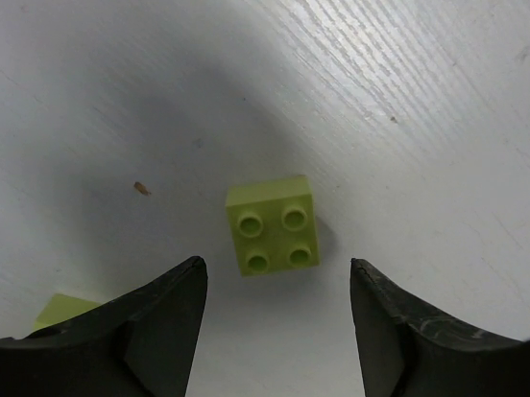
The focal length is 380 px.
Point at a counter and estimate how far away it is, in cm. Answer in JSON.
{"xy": [471, 135], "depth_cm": 15.0}
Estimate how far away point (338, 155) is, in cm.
14.9
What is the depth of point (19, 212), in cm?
14.8
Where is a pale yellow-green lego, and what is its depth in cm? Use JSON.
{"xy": [271, 225], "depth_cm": 13.9}
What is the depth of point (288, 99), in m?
0.138
